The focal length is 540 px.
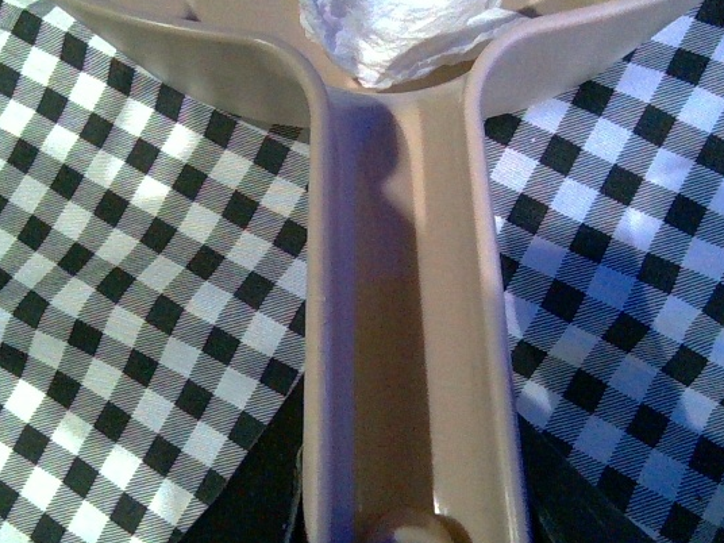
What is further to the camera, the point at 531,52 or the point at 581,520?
the point at 531,52

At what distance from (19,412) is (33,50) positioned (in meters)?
0.12

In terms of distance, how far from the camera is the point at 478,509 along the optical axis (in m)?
0.07

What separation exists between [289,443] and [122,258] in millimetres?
121

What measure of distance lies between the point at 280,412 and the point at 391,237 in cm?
3.5

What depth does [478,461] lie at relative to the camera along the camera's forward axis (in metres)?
0.07

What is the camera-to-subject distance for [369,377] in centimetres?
8.8

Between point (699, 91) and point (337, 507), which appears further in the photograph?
point (699, 91)

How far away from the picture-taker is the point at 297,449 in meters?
0.07

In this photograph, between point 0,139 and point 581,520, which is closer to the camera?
point 581,520

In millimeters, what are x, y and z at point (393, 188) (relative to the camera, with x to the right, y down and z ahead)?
(6, -15, 99)

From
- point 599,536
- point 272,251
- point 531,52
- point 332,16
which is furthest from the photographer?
point 272,251

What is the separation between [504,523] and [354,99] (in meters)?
0.08

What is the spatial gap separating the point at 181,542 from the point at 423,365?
1.76 inches

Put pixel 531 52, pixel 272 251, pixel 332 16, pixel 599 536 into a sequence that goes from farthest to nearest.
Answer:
pixel 272 251 → pixel 332 16 → pixel 531 52 → pixel 599 536

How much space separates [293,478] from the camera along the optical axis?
6.9cm

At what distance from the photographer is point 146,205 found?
0.17m

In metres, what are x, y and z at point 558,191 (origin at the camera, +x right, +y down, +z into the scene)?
(0.059, -0.024, 0.163)

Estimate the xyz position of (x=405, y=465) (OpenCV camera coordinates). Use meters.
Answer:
(0.007, 0.030, 0.084)

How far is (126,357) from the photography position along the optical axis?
16.7 cm

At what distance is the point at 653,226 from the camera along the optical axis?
0.525ft

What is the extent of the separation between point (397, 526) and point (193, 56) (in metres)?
0.09

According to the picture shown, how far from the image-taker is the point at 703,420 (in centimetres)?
15.8
